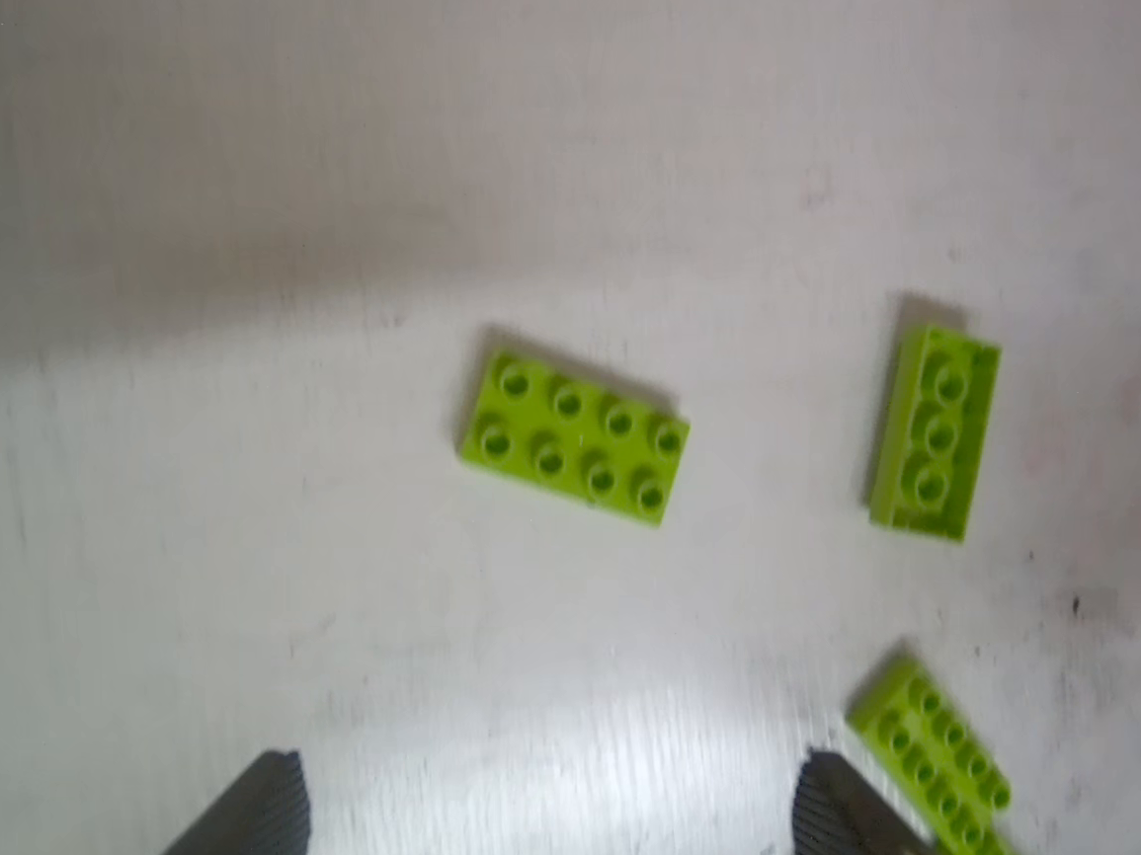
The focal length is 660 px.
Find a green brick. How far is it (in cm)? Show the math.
Pixel: (591, 444)
Edge pixels: (476, 402), (676, 472)
Apparent size = √((676 − 476)² + (472 − 402)²) = 212 px
Physical size ≈ 6.1 cm
Distance = focal length × physical size ÷ apparent size = 660 × 6.1 ÷ 212 = 19.0 cm
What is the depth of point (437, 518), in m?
0.188
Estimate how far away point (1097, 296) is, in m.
0.248
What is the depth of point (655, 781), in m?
0.210
